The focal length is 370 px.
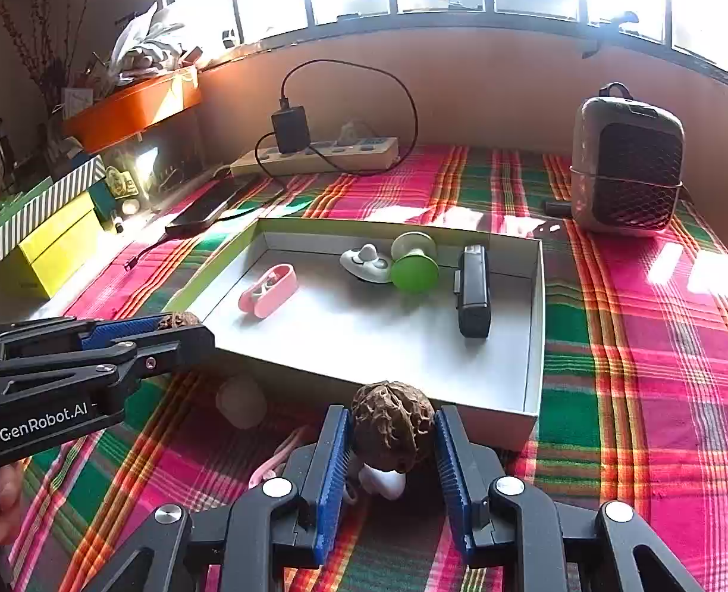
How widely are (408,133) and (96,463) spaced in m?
0.577

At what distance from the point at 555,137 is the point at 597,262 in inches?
11.93

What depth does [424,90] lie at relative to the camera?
19.32 inches

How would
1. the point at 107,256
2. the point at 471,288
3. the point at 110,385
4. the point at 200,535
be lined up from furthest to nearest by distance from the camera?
the point at 107,256
the point at 471,288
the point at 110,385
the point at 200,535

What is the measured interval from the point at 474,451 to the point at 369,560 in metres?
0.094

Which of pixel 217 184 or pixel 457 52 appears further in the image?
pixel 217 184

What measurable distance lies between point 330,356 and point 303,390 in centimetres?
4.2

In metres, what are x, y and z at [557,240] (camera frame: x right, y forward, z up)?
(0.174, 0.298, 0.053)

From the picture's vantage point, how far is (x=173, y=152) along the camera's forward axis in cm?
56.4

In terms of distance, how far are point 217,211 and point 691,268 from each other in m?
0.527

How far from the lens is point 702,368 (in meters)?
0.167

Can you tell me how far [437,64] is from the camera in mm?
458

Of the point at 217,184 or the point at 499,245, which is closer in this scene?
the point at 499,245

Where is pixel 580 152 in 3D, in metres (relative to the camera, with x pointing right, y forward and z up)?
(0.189, 0.267, 0.132)

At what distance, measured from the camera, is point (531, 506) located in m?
0.060

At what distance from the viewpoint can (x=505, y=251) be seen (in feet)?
0.828

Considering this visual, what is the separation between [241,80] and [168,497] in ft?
2.117

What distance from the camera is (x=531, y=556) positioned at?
47 mm

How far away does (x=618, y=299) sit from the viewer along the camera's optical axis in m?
0.229

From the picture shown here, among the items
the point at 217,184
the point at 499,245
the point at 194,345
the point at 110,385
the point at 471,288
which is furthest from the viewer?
the point at 217,184

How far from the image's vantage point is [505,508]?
0.064 meters

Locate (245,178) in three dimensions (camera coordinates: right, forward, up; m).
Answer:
(-0.178, 0.508, 0.177)
